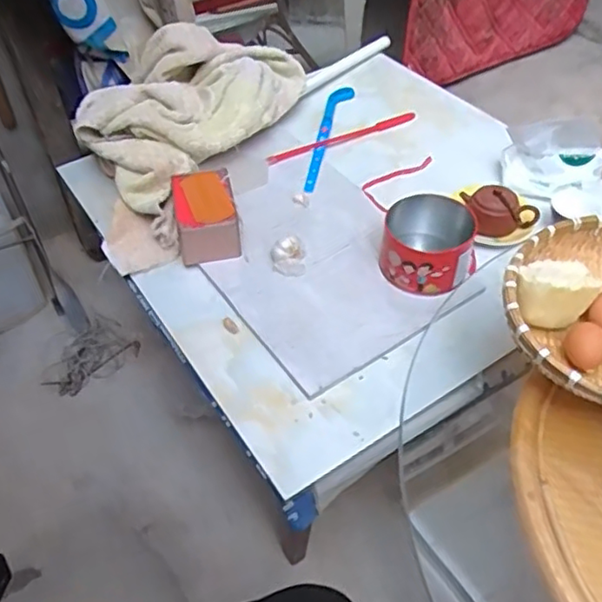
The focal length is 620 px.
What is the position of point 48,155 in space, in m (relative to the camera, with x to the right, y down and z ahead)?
(-0.607, -0.348, 1.432)

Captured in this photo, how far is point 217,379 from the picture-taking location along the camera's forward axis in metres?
0.83

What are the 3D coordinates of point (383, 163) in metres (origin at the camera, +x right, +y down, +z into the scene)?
(0.152, -0.254, 1.139)

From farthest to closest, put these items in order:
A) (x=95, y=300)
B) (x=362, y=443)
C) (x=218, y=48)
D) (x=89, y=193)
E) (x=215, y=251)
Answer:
(x=95, y=300) → (x=218, y=48) → (x=89, y=193) → (x=215, y=251) → (x=362, y=443)

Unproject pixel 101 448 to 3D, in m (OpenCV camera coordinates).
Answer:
(-0.433, 0.319, 1.328)

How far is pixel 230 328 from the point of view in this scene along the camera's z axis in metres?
0.90

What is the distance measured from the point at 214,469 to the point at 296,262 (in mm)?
597

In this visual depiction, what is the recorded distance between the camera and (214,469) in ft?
4.38

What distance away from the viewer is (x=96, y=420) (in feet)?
4.45

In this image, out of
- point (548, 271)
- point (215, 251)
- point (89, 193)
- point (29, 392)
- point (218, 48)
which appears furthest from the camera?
point (29, 392)

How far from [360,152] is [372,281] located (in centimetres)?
36.1

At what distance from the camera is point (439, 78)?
6.987 ft

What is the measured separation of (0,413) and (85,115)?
2.297ft

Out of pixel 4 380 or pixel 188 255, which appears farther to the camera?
pixel 4 380

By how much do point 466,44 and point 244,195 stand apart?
1.37 m

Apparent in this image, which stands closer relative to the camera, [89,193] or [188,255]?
[188,255]

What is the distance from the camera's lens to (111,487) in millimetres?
1313

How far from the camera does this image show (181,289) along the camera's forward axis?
0.94 m

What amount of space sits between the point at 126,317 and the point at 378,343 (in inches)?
34.75

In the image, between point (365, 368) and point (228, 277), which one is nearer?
point (365, 368)

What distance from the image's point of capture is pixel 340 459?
2.519 feet

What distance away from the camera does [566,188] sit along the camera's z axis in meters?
1.07

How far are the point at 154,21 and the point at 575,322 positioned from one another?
1.00 meters
